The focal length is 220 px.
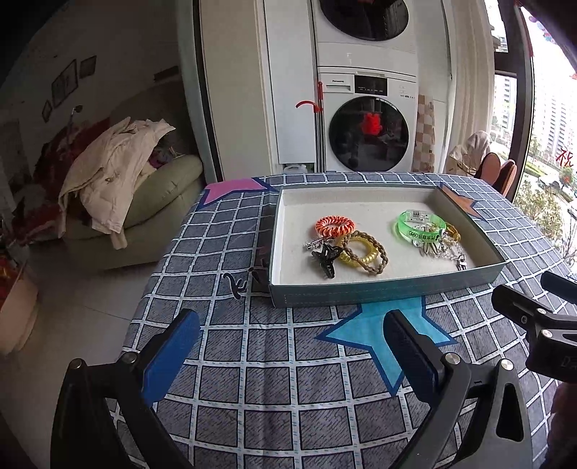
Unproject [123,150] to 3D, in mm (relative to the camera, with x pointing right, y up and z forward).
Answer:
(-760, 435, 728)

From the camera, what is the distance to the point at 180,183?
0.808 metres

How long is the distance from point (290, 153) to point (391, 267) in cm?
120.3

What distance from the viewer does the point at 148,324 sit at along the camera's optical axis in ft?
0.668

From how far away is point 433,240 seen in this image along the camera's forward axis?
0.823 feet

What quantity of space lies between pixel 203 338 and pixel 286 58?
4.339 feet

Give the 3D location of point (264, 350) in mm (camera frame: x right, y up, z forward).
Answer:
(-23, -91, 181)

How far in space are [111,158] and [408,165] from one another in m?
1.640

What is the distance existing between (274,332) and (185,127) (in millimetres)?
1205

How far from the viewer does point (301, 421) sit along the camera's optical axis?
12.8cm

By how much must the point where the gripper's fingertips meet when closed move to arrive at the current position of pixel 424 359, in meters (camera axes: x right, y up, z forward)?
(0.050, -0.008, -0.065)

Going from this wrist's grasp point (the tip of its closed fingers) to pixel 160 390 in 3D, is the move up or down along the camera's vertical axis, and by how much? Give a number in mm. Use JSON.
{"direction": "down", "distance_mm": 20}

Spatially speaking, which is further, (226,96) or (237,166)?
(237,166)

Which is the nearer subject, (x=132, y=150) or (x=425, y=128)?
(x=132, y=150)

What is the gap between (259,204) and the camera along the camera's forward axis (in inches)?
15.20

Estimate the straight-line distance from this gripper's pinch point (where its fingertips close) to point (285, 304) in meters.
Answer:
0.084

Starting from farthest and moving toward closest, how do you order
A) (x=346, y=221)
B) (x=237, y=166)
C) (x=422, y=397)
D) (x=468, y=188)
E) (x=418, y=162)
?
1. (x=418, y=162)
2. (x=237, y=166)
3. (x=468, y=188)
4. (x=346, y=221)
5. (x=422, y=397)

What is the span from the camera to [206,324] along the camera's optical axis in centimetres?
20.6

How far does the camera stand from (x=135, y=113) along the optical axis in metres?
0.986

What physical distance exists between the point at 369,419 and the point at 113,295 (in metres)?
1.324

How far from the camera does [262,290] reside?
23.4 cm

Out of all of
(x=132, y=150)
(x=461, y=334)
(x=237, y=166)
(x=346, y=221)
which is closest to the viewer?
(x=461, y=334)

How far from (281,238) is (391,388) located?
0.711 ft

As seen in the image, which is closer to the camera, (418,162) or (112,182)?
(112,182)

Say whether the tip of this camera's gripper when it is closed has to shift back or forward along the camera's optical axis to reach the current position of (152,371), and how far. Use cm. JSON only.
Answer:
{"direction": "back", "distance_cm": 7.2}

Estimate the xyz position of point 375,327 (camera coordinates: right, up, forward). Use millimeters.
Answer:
(78, -75, 188)

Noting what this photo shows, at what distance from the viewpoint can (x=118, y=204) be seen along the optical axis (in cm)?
69.5
